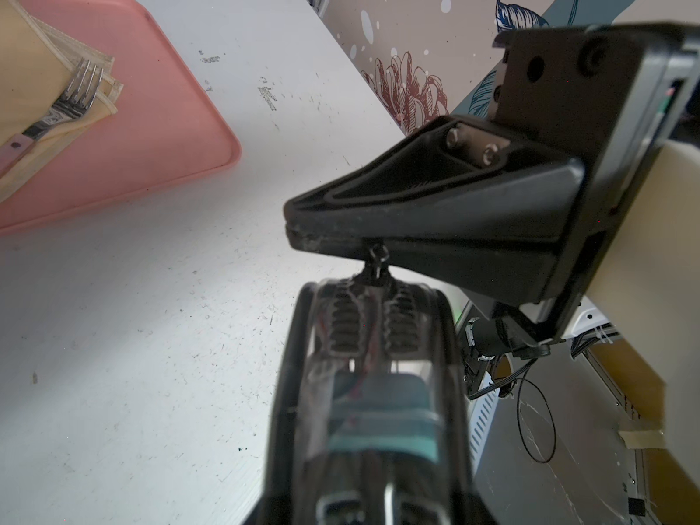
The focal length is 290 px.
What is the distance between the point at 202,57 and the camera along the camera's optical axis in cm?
45.5

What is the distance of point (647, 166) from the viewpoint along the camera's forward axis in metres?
0.08

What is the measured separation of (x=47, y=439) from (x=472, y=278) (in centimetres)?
32.6

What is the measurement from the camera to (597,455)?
583 millimetres

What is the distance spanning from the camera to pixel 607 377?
0.72 m

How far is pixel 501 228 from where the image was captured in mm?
81

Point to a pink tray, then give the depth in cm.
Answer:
(153, 136), 36.5 cm

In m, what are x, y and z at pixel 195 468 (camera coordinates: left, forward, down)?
(0.136, 0.273, 0.170)

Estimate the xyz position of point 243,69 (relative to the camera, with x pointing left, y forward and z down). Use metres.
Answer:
(0.173, 0.490, -0.297)

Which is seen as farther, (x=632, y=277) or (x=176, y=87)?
(x=176, y=87)

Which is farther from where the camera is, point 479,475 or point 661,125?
point 479,475

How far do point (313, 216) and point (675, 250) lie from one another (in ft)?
0.32

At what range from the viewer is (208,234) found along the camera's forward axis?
1.171 ft

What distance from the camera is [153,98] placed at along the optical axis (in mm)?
383

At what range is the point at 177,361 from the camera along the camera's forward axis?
29.6cm

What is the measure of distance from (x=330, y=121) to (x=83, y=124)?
355 mm

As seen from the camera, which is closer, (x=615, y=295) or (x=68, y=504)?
(x=615, y=295)

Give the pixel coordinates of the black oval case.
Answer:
(372, 377)

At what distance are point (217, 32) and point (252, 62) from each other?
0.214 feet
